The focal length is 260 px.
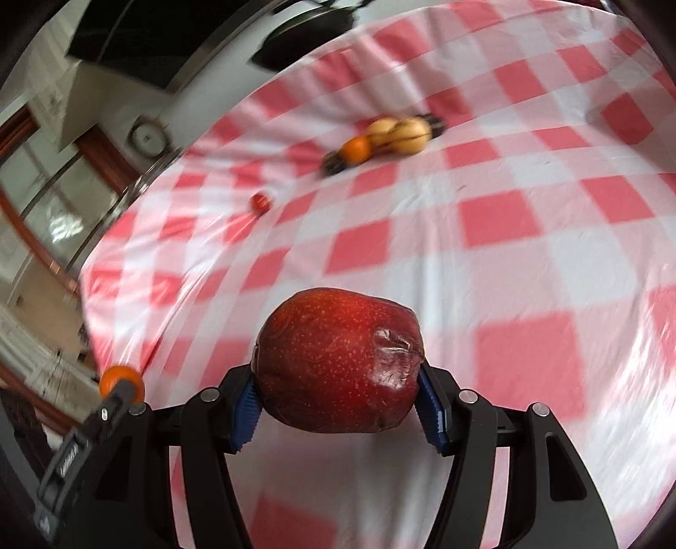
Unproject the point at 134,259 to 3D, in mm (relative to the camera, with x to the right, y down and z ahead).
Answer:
(-318, -32, 311)

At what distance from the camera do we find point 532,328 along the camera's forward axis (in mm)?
102

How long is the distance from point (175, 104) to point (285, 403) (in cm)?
132.7

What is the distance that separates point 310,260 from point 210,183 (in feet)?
0.953

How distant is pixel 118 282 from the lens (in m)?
0.292

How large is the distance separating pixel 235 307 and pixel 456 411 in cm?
23.9

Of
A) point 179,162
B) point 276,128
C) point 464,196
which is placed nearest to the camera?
point 464,196

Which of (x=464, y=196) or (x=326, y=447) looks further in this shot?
(x=464, y=196)

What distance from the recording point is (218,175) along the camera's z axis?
40.3cm

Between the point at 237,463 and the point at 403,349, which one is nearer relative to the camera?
the point at 403,349

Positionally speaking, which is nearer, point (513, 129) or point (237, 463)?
point (237, 463)

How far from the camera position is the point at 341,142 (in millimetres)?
344

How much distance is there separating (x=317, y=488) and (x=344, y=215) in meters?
0.234

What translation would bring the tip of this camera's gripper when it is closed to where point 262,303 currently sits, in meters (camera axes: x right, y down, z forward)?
(-0.072, -0.015, 0.105)

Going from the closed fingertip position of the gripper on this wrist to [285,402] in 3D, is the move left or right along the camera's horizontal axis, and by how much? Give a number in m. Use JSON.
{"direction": "left", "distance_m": 0.019}

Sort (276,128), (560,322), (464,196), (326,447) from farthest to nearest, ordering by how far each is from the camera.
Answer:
1. (276,128)
2. (464,196)
3. (326,447)
4. (560,322)

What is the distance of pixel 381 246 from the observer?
0.654 feet

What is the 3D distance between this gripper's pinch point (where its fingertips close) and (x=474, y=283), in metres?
0.085

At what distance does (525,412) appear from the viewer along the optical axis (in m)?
0.065

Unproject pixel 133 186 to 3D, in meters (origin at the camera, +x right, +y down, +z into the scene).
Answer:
(-0.862, -0.392, 0.785)

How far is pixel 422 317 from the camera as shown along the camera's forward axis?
0.470 feet

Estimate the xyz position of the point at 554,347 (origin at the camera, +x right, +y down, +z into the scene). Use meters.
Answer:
(0.103, 0.032, 0.090)

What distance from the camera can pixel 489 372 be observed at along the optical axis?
0.103m

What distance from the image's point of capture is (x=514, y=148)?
7.50 inches

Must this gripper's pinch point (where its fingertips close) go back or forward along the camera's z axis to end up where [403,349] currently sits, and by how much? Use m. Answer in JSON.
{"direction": "back", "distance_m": 0.044}

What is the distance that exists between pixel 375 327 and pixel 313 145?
13.84 inches

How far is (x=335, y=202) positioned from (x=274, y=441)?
24.3cm
